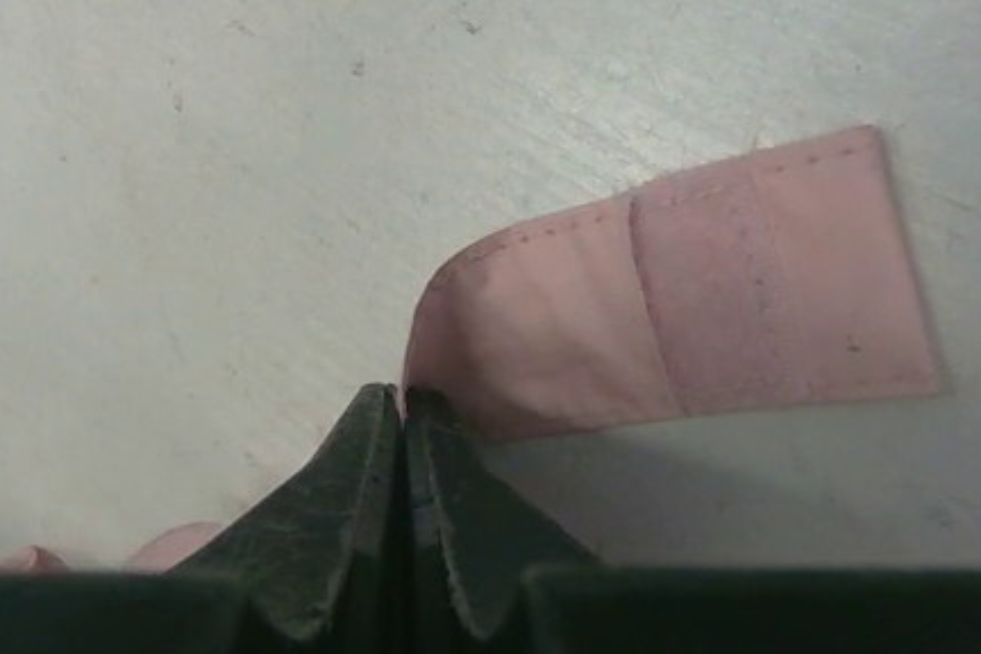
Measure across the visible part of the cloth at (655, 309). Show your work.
Real size: about 3.0 cm
Edges: (627, 191), (681, 417)
Size in pixels = sqrt((681 - 627)^2 + (417 - 191)^2) = 232 px
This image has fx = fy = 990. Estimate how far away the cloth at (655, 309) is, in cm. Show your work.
Depth = focal length * real size / size in pixels = 990 * 3.0 / 232 = 12.8 cm
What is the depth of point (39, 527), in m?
0.231
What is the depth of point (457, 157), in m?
0.138
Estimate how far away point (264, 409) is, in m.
0.174
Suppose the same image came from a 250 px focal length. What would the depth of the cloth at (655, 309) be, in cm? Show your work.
Depth = focal length * real size / size in pixels = 250 * 3.0 / 232 = 3.2 cm
